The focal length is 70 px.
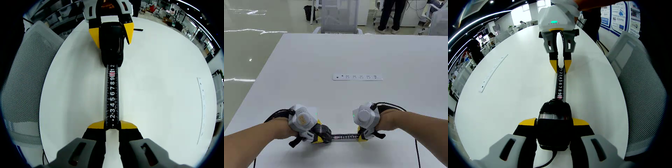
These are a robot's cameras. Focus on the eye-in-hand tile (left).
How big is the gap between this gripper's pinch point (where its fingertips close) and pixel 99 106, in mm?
40

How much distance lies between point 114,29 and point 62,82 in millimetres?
165

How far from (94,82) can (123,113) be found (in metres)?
0.08

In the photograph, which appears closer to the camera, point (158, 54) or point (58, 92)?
point (58, 92)

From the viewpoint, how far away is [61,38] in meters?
0.22

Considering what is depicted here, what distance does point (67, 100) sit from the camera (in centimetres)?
13.8

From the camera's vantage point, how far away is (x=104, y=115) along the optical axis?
128mm

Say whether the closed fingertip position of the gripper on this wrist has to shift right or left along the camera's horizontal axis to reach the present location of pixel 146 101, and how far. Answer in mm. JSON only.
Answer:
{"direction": "right", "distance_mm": 61}

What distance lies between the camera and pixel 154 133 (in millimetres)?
111

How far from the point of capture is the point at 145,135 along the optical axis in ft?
0.37

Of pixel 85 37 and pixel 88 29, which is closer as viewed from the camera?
pixel 85 37

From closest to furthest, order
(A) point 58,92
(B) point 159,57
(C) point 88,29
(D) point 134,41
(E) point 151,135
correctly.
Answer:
1. (E) point 151,135
2. (A) point 58,92
3. (B) point 159,57
4. (D) point 134,41
5. (C) point 88,29

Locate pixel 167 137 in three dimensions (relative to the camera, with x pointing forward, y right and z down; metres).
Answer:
(0.104, 0.123, 0.116)

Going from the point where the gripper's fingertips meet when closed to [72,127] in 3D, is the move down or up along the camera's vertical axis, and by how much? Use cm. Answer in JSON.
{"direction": "down", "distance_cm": 2.2}

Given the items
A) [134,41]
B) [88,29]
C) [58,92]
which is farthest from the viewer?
[88,29]

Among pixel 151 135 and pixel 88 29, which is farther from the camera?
pixel 88 29

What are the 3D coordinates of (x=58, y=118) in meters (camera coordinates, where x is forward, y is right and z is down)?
(0.123, -0.124, 0.073)

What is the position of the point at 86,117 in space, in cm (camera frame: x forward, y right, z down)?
(12.7, -5.2, 5.8)

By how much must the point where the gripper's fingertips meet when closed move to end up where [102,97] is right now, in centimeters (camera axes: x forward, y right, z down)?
(1.5, -2.4, -4.2)

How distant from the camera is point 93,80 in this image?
152 millimetres

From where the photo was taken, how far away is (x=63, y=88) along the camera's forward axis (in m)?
0.15

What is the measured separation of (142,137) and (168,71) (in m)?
0.18

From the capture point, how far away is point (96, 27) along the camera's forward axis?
106 mm

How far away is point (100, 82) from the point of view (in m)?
0.15

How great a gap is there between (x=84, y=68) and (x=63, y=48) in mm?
154

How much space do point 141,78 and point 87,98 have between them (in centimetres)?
12.2

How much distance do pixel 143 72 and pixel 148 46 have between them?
0.359 ft
